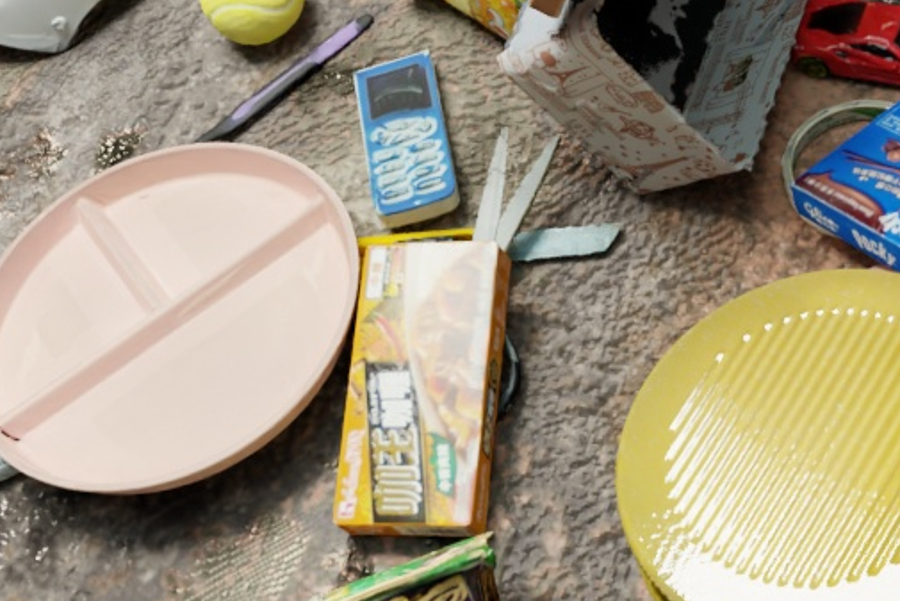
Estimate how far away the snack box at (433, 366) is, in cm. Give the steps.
Opposite edges: (435, 233), (405, 534)
Real size: about 15.6 cm
Size in the image = sqrt((435 - 405)^2 + (534 - 233)^2) = 302 px
Focal length: about 1640 px
Distance = focal length * real size / size in the image = 1640 * 15.6 / 302 = 84.7 cm
